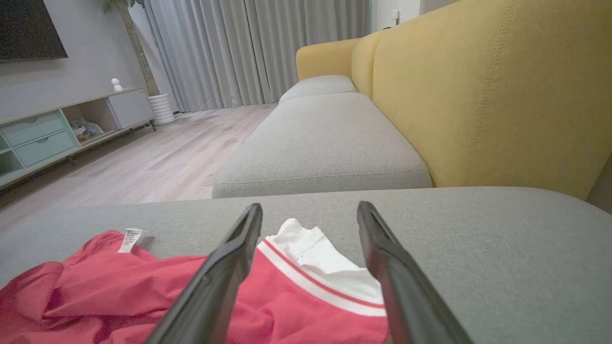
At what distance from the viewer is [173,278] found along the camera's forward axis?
8.29 inches

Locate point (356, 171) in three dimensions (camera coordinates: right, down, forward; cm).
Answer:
(11.7, -4.6, 55.2)

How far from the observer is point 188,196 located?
1260 millimetres

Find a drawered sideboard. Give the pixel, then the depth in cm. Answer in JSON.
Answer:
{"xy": [42, 134], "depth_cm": 163.9}

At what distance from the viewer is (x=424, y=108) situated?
0.626 meters

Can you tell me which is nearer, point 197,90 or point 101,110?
point 101,110

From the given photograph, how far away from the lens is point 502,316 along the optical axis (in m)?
0.194

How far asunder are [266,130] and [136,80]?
3106 mm

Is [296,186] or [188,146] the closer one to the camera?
[296,186]

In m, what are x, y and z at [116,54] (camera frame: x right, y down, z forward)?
(-2.200, -1.592, 2.635)

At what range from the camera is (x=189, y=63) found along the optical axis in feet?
11.180

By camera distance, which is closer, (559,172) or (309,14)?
(559,172)

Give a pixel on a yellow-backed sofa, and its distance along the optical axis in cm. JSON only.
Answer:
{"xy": [478, 95], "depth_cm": 42.4}

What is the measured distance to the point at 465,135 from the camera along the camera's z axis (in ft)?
1.543

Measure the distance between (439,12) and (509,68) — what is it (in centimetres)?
37.9

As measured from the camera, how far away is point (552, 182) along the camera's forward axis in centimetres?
44.3

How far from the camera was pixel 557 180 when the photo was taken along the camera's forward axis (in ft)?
1.452

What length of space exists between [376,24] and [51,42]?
3.203 metres

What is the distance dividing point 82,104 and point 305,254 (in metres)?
3.064
